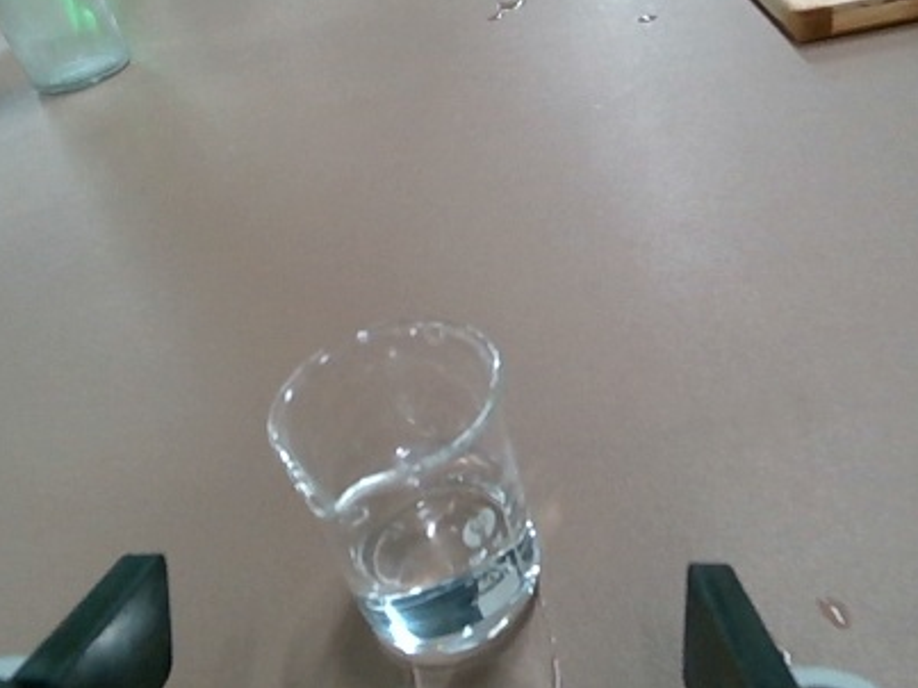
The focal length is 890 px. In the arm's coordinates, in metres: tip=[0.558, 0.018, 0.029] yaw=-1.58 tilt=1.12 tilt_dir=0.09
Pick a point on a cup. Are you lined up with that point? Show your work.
Cup: pixel (388, 436)
Where the gripper would land if it went straight down: (477, 683)
Offset right in the image ≈ -0.017 m
Offset up in the image ≈ 0.052 m
Image right, in the arm's axes = (cos(yaw), sin(yaw)) = (cos(-1.58), sin(-1.58)) = (-0.009, -1.000)
Image up, in the arm's axes = (-sin(yaw), cos(yaw)) = (1.000, -0.009)
Move = offset right × image right + offset up × image up = -0.017 × (-0.009, -1.000) + 0.052 × (1.000, -0.009) = (0.052, 0.017) m
Goal = tip + move = (0.558, 0.018) + (0.052, 0.017) = (0.610, 0.035) m
Distance to move = √(0.052² + 0.017²) = 0.055 m
Lined up (within 0.02 m)? 0.055 ≥ 0.02, so no
